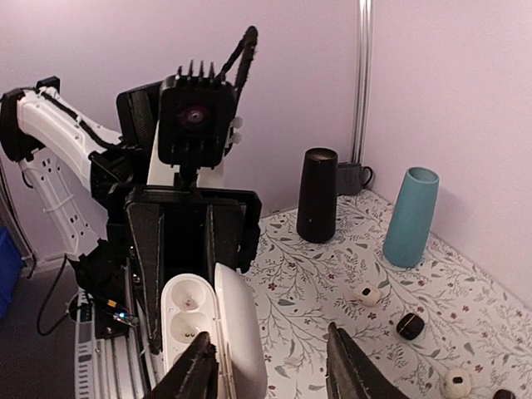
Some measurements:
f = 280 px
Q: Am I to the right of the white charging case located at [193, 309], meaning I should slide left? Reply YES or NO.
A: YES.
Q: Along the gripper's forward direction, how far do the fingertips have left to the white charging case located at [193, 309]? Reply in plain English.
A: The approach-axis offset between the TCP and the white charging case located at [193, 309] is 0.7 inches.
